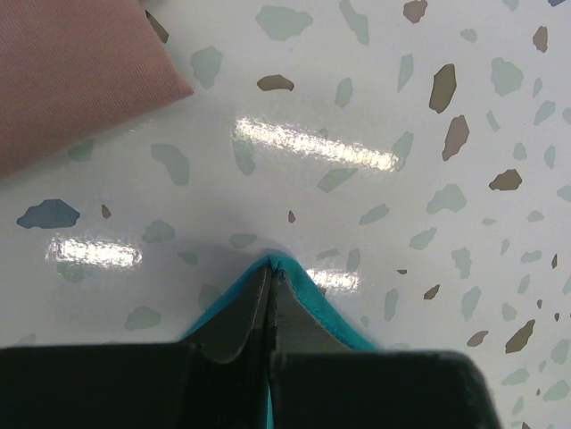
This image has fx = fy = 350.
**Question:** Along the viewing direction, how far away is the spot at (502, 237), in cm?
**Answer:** 18.2 centimeters.

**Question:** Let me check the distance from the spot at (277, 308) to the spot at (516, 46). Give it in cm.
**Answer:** 15.8 centimeters.

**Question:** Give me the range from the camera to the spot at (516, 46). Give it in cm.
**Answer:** 15.5 centimeters.

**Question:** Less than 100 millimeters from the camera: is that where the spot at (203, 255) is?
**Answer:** No.

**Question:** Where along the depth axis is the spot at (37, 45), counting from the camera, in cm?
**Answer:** 8.7 centimeters.

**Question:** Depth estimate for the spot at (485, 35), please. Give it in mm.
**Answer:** 150 millimeters.

